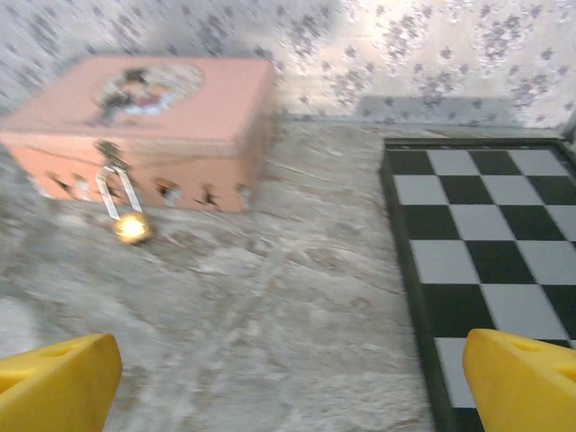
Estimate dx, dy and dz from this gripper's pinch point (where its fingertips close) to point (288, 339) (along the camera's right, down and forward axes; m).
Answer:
(-0.002, 0.056, 0.168)

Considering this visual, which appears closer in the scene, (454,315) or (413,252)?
(454,315)

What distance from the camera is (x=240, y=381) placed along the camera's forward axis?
0.792ft

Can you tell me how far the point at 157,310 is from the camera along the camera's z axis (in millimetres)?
281

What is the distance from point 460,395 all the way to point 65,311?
0.958ft

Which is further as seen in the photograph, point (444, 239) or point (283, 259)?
point (283, 259)

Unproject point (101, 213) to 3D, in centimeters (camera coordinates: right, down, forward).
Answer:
(-19.5, -0.3, 36.2)

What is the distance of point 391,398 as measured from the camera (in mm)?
230

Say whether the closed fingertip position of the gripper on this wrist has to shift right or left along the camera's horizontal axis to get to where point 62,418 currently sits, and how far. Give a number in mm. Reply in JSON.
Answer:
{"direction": "left", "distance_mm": 48}

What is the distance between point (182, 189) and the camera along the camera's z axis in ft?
1.12

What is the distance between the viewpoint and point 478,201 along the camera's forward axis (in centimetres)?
29.9

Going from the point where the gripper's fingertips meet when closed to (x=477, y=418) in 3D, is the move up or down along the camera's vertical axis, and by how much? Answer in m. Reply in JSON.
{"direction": "down", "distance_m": 0.072}

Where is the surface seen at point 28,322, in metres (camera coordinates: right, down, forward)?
(-0.208, 0.085, 0.277)

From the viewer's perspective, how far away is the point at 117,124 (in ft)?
1.05

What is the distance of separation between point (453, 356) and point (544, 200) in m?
0.18

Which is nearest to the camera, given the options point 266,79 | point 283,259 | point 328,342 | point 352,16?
point 328,342

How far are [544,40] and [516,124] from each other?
109mm

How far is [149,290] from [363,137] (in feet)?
1.00

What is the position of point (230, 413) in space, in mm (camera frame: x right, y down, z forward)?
(-38, 128, 227)

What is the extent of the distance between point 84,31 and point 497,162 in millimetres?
520

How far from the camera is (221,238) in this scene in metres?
0.33

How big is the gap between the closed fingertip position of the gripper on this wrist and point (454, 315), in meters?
0.17

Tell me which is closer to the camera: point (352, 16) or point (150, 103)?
point (150, 103)

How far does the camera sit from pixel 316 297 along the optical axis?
0.29 meters

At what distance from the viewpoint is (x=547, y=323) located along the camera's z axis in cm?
21.9

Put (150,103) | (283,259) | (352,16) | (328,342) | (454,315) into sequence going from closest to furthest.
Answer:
(454,315), (328,342), (283,259), (150,103), (352,16)

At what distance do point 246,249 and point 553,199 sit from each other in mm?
271
